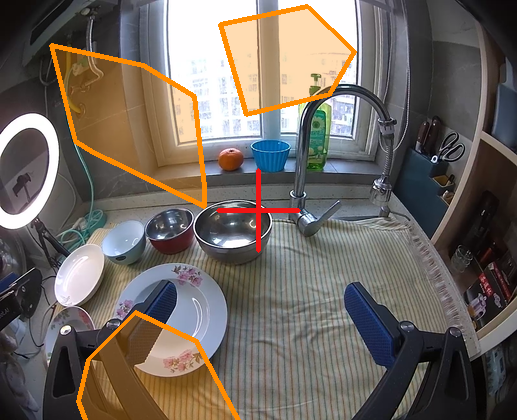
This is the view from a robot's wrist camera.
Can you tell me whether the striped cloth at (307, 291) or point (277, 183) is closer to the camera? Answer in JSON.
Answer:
{"value": "striped cloth at (307, 291)"}
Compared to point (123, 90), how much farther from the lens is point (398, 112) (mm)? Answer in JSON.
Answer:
{"value_mm": 81}
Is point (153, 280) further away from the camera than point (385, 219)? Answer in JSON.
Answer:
{"value": false}
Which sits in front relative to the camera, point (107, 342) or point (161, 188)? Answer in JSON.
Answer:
{"value": "point (107, 342)"}
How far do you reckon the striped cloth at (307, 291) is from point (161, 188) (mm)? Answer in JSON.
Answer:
{"value_mm": 514}
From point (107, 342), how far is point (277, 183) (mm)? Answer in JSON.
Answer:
{"value_mm": 561}
